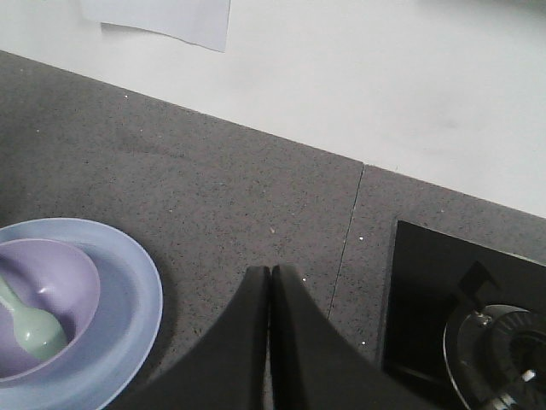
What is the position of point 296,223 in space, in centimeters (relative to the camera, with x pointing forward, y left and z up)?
(54.8, -3.2, -4.7)

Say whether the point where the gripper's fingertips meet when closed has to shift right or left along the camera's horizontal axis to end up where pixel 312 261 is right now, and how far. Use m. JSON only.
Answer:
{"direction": "right", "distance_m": 0.050}

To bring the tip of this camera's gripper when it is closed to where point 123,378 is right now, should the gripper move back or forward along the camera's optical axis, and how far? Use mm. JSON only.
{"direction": "forward", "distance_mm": 232}

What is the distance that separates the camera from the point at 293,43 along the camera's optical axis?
55.4 centimetres

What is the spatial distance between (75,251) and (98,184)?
0.17 meters

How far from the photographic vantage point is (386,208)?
59.1 centimetres

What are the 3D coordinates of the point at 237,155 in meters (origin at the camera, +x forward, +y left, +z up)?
(0.630, 0.051, 0.048)

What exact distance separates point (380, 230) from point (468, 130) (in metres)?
0.17

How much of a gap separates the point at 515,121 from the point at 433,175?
13.6 centimetres

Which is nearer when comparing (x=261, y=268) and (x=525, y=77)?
(x=261, y=268)

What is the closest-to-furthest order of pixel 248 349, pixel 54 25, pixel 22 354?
pixel 248 349
pixel 22 354
pixel 54 25

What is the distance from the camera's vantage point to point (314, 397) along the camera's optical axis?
0.06 metres

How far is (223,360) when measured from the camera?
71 millimetres

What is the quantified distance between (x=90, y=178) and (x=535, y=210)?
56.5 centimetres

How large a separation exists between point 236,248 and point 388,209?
0.23 m

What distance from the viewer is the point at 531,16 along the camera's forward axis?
16.27 inches

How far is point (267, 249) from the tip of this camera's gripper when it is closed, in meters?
0.39

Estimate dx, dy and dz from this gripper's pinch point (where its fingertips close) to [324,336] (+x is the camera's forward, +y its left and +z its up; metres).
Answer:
(-0.040, -0.010, 0.001)

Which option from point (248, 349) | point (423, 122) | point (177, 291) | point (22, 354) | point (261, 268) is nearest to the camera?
point (248, 349)

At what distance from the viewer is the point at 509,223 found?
0.52 m

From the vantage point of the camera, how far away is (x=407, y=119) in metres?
0.56

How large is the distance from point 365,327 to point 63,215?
371 millimetres

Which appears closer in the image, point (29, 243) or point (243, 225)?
point (29, 243)

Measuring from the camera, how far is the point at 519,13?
416 millimetres

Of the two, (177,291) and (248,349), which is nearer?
(248,349)

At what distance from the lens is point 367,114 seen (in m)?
0.58

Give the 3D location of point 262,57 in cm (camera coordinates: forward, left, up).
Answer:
(59.6, 1.3, 18.2)
